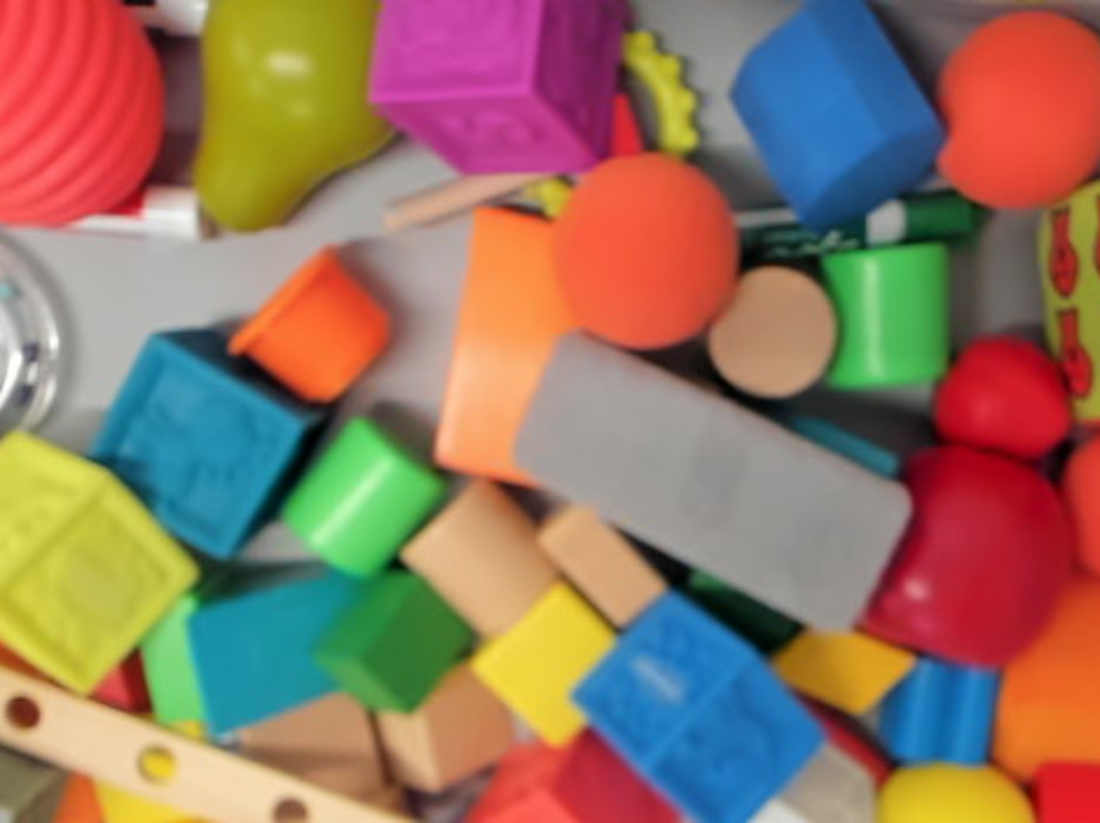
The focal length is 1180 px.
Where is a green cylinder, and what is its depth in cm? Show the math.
Position in the image: (888, 291)
Edges: (885, 249), (888, 387)
Size in the image = √((888 − 885)² + (387 − 249)²) = 138 px
Actual size ≈ 4.6 cm
Distance = focal length × actual size ÷ size in the image = 1180 × 4.6 ÷ 138 = 39.3 cm
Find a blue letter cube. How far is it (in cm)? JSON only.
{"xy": [846, 129], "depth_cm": 36.7}
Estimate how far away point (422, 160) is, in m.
0.421
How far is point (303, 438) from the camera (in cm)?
40.8
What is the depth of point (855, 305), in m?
0.404
